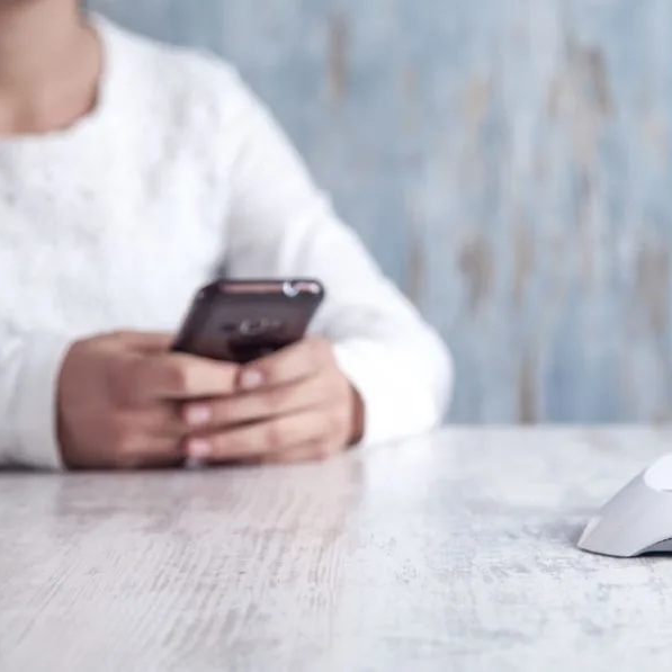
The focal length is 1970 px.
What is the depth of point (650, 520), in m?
0.732
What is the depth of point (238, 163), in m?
1.310
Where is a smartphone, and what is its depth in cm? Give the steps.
Location: (248, 317)
Edge pixels: (173, 340), (323, 297)
Span in the image = sqrt((323 - 173)^2 + (340 - 297)^2) = 156 px
True span: about 7.7 cm
Depth = focal length * true span / span in the image = 1970 * 7.7 / 156 = 97.2 cm
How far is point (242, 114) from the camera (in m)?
1.328
